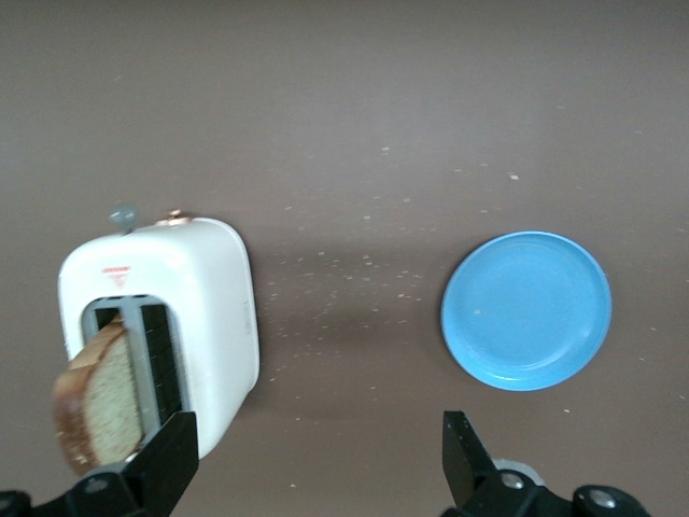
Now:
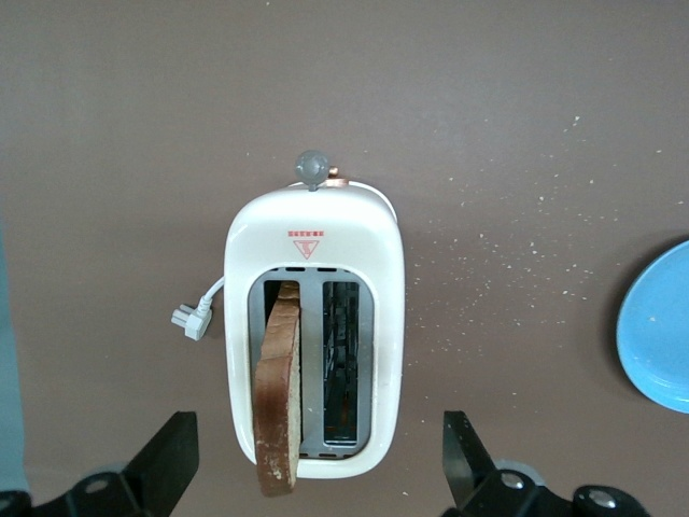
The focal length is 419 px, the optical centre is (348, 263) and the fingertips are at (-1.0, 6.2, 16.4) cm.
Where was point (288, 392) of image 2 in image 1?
[87, 394]
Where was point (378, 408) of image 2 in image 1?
[196, 404]
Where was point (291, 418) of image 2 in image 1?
[97, 415]
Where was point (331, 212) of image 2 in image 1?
[134, 251]
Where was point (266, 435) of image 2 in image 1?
[64, 428]
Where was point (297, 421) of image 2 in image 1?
[125, 420]
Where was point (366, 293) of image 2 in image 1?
[171, 312]
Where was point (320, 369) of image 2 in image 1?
[148, 376]
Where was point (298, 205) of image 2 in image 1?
[111, 247]
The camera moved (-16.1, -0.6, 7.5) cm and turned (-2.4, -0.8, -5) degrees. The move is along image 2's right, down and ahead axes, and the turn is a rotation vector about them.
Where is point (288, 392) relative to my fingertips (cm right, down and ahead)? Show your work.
Match in image 1: (87, 394)
Lens distortion: small
Without the rotation = (87, 394) rotated by (2.4, 0.8, 5) degrees = (88, 352)
Shift in x = 88 - 288 = -200 px
Pixels from centre = 88 - 348 = -260 px
Depth = (focal length * move right - pixels from centre * move ahead) / shift = (419 * (-16.1) - (-260) * 7.5) / (-200) = (-6745.9 - (-1950)) / (-200) = -4795.9 / (-200) = 24.0 cm
Right of the camera = (x - centre x) * depth / focal length = (288 - 348) * 24.0 / 419 = -3.4 cm
Down from the camera = (y - centre y) * depth / focal length = (392 - 263) * 24.0 / 419 = 7.4 cm
From the fingertips = (right, down, depth) - fingertips = (-3.4, 7.4, 24.0) - (-1.0, 6.2, 16.4) = (-2.4, 1.2, 7.6) cm
Between the fingers? no
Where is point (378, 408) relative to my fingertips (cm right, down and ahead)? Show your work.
Match in image 1: (196, 404)
Lens distortion: small
Without the rotation = (196, 404) rotated by (2.4, 0.8, 5) degrees = (194, 371)
Shift in x = 194 - 378 = -184 px
Pixels from centre = 194 - 348 = -154 px
Depth = (focal length * move right - pixels from centre * move ahead) / shift = (419 * (-16.1) - (-154) * 7.5) / (-184) = (-6745.9 - (-1155)) / (-184) = -5590.9 / (-184) = 30.4 cm
Right of the camera = (x - centre x) * depth / focal length = (378 - 348) * 30.4 / 419 = 2.2 cm
Down from the camera = (y - centre y) * depth / focal length = (408 - 263) * 30.4 / 419 = 10.5 cm
From the fingertips = (right, down, depth) - fingertips = (2.2, 10.5, 30.4) - (-1.0, 6.2, 16.4) = (3.2, 4.3, 14.0) cm
Between the fingers? no
